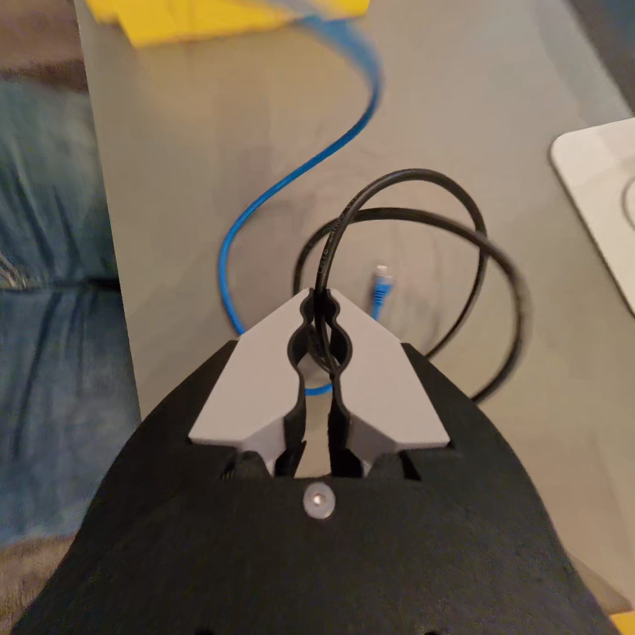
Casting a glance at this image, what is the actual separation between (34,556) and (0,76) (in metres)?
1.772

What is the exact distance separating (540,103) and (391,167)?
20.0cm

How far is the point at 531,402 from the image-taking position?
0.768 ft

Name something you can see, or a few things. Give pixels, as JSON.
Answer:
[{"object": "black cord", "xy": [446, 220]}, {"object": "blue cord", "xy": [309, 161]}]

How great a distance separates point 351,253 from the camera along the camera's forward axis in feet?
0.834

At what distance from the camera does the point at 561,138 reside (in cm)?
29.0

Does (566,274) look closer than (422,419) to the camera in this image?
No

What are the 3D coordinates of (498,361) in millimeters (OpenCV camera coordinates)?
(164, 40, 240)

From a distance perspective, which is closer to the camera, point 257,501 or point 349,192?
point 257,501

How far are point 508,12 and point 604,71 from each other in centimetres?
13.5

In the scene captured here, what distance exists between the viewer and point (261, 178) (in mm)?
265

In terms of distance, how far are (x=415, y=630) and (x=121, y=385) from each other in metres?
0.307

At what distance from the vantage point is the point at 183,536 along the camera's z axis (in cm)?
4.5

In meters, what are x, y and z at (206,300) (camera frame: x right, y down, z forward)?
(-0.099, -0.015, 0.238)

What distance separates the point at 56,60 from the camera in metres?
1.116

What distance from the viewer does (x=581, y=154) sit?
287mm

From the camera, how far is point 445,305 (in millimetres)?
249

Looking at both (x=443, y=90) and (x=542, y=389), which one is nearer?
(x=542, y=389)
